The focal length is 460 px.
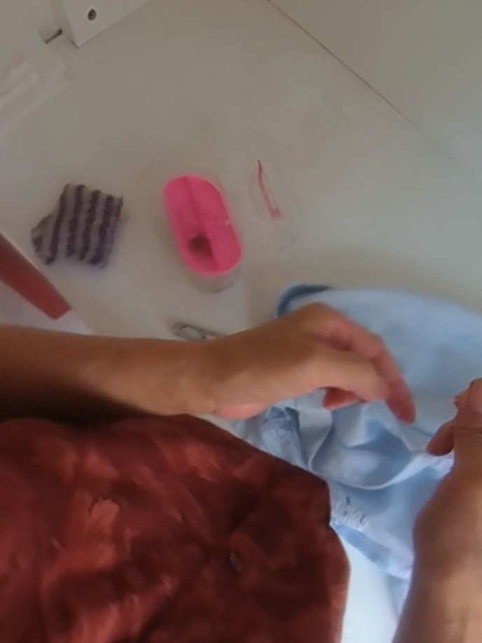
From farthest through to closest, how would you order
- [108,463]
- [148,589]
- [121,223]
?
[121,223] > [108,463] > [148,589]

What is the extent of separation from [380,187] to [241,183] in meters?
0.24

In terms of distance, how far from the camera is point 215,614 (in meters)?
0.21

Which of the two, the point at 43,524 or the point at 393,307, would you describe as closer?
the point at 43,524

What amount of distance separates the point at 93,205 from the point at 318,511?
0.45m

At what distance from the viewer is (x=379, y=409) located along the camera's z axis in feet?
1.61

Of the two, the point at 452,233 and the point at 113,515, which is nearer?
the point at 113,515

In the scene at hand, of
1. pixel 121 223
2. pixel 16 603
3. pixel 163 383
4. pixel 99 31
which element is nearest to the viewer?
pixel 16 603

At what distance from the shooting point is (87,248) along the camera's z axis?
1.856ft

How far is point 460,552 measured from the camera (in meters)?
0.22

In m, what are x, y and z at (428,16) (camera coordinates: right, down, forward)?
(0.267, -0.435, 0.660)

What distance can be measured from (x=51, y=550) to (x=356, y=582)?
1.347 feet

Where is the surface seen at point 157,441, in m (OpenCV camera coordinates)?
(-0.049, 0.070, 0.269)

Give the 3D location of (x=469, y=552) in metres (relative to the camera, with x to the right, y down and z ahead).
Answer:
(0.107, 0.108, 0.217)

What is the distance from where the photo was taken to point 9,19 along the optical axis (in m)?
0.63

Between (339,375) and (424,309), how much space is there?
350 mm

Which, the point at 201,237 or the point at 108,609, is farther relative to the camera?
the point at 201,237

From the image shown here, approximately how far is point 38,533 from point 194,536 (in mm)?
93

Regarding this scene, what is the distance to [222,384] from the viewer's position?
0.25 m

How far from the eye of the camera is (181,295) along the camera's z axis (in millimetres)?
555

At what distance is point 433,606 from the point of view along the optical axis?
0.23 metres

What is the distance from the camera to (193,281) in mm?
557

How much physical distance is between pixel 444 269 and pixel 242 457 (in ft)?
1.47
